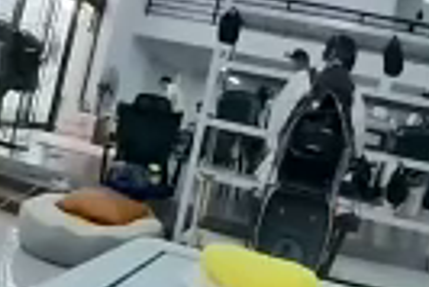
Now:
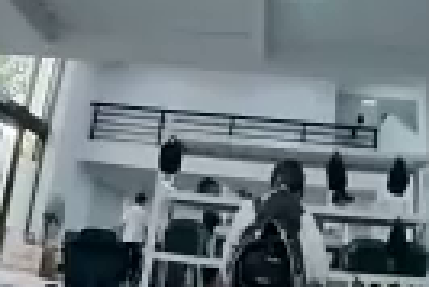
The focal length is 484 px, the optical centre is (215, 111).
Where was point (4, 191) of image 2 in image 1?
[61, 60]
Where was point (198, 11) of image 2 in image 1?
out of view
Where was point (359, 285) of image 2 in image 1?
[402, 169]
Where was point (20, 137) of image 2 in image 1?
[78, 8]
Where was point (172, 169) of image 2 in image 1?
[229, 40]
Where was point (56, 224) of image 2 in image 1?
[110, 94]
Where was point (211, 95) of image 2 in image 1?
out of view
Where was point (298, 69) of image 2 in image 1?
out of view
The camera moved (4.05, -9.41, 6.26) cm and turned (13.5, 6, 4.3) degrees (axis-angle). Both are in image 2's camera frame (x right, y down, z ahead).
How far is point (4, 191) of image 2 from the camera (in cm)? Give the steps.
Match in image 1: (61, 60)
Lens distortion: too large to triangulate
Depth by eye ~ 473.5 cm
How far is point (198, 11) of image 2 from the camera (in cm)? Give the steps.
Match in image 1: out of view, so can't triangulate
Depth by eye ~ 375.8 cm
